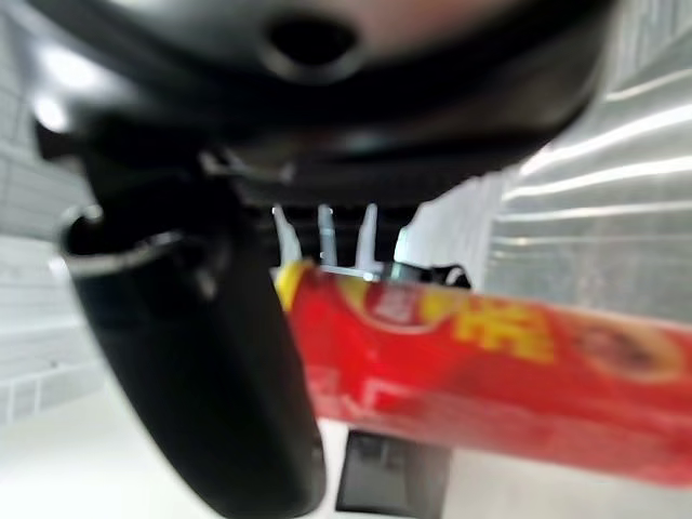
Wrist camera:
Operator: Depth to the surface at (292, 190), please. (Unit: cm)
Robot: 6.6 centimeters
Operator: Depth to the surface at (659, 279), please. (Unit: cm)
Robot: 21.7 centimeters
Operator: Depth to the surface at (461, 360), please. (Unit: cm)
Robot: 10.4 centimeters
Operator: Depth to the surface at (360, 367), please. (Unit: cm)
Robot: 10.4 centimeters
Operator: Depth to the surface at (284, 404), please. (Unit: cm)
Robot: 6.4 centimeters
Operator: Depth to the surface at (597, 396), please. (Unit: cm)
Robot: 9.9 centimeters
